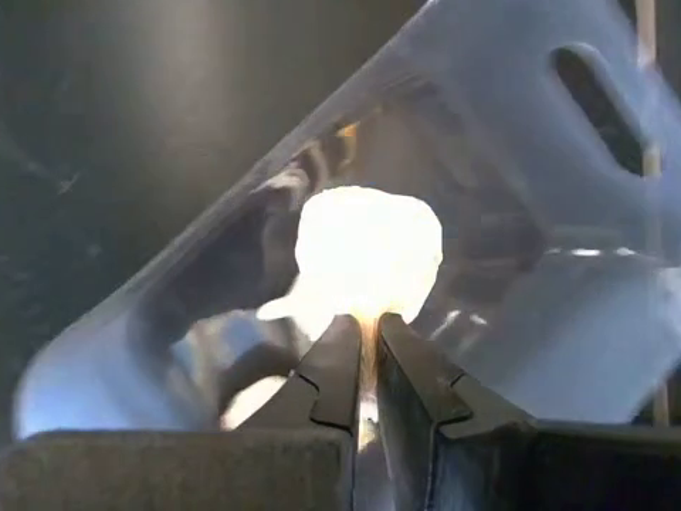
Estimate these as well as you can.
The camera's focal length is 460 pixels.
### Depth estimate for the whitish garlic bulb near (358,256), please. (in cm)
11.6 cm

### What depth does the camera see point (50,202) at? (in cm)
17.2 cm

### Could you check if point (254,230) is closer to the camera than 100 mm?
No

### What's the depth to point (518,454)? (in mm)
41 mm

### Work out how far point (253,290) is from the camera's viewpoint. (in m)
0.192 m

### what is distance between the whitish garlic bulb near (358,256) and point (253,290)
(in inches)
3.4 in

